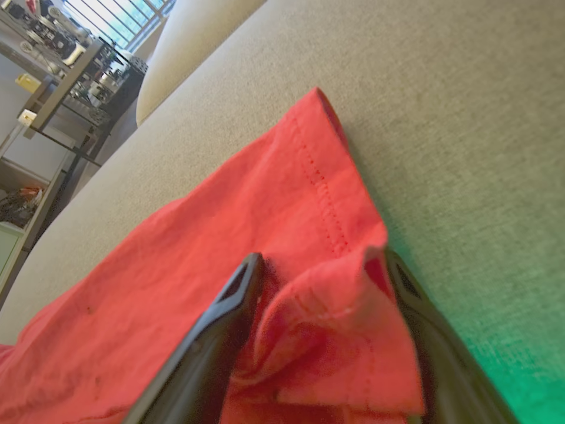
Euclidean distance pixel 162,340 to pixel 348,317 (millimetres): 87
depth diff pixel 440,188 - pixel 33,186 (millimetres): -2251
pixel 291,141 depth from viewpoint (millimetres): 112
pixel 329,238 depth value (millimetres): 91
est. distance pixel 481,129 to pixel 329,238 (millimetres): 61
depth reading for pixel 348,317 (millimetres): 70
